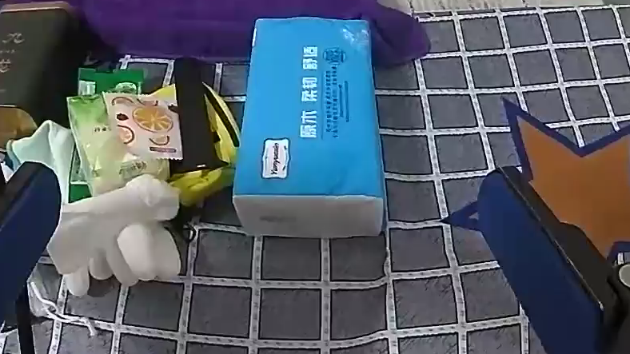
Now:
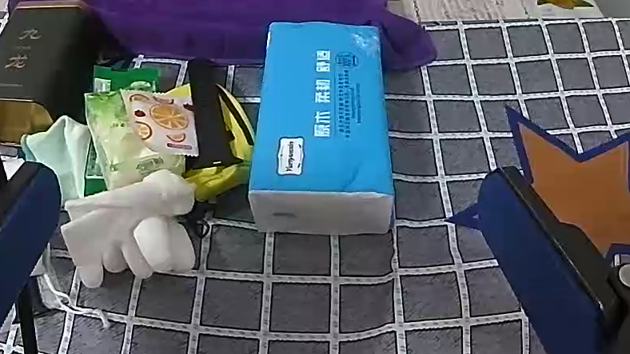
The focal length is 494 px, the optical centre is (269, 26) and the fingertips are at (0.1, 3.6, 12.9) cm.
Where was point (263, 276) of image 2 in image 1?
[251, 282]
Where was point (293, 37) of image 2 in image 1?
[279, 33]
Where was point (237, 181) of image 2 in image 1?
[221, 185]
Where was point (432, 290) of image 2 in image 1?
[426, 294]
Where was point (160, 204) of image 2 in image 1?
[143, 210]
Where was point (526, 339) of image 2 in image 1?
[525, 343]
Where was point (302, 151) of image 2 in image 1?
[288, 153]
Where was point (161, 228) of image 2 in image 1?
[145, 234]
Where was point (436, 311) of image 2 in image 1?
[430, 316]
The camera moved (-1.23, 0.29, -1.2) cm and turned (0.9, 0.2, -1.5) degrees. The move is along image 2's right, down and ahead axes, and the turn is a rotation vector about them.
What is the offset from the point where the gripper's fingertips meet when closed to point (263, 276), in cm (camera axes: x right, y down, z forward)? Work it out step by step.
Match in image 1: (251, 282)
Lens distortion: too large to triangulate
Estimated depth ~ 28.8 cm
Right of the camera ~ -0.4 cm
Down from the camera ~ 16.0 cm
Offset = (right, down, depth) - fingertips = (-0.4, 16.0, 28.8) - (0.1, 3.6, 12.9) = (-0.5, 12.4, 15.9) cm
Would closing now pinch that exact spot? no
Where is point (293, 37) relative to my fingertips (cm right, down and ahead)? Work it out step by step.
Match in image 1: (279, 33)
Lens distortion: small
Without the rotation = (279, 33) rotated by (-0.9, -0.2, 1.5) degrees = (277, 41)
Parallax in x = 277 - 293 = -16 px
Pixels from centre = 277 - 269 = 8 px
Depth = (focal length * move right - pixels from centre * move ahead) / parallax = (494 * (-1.23) - 8 * (-1.2)) / (-16) = (-607.62 - (-9.6)) / (-16) = -598.02 / (-16) = 37.4 cm
Right of the camera = (x - centre x) * depth / focal length = (293 - 269) * 37.4 / 494 = 1.8 cm
Down from the camera = (y - centre y) * depth / focal length = (37 - 26) * 37.4 / 494 = 0.8 cm
Offset = (right, down, depth) - fingertips = (1.8, 0.8, 37.4) - (0.1, 3.6, 12.9) = (1.7, -2.8, 24.5) cm
Would closing now pinch that exact spot? no
